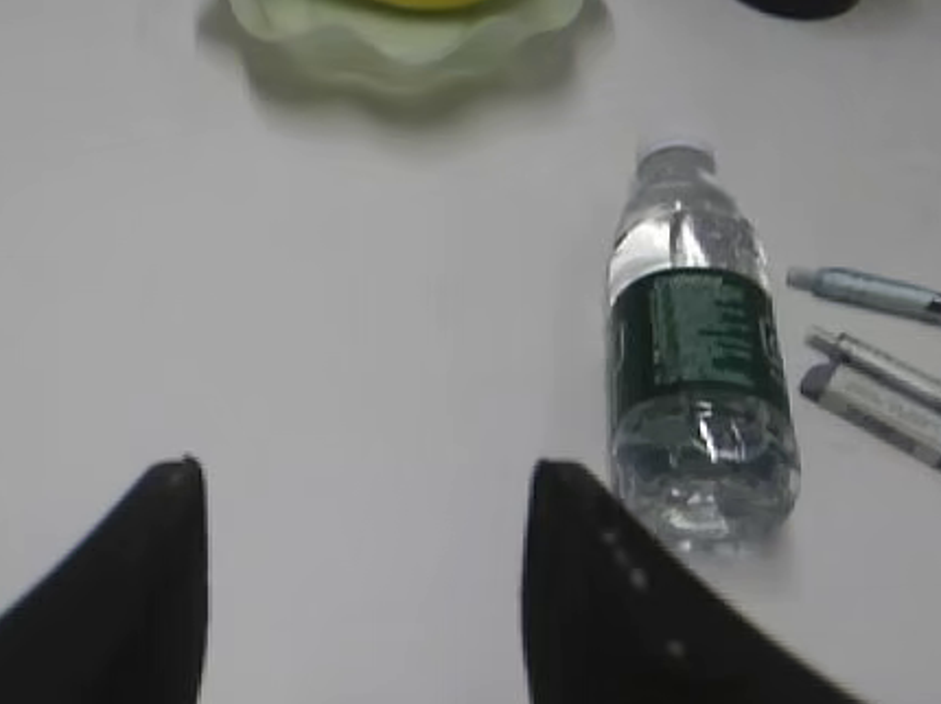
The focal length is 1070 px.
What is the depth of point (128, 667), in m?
0.085
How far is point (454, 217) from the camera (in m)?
0.478
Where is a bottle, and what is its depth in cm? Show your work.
Position in the image: (701, 355)
Edge pixels: (607, 348), (780, 348)
Size in the image = 780 - 607 = 173 px
Real size ≈ 5.6 cm
Distance from the camera = focal length × real size / size in the image = 1070 × 5.6 / 173 = 34.6 cm
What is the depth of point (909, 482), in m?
0.393
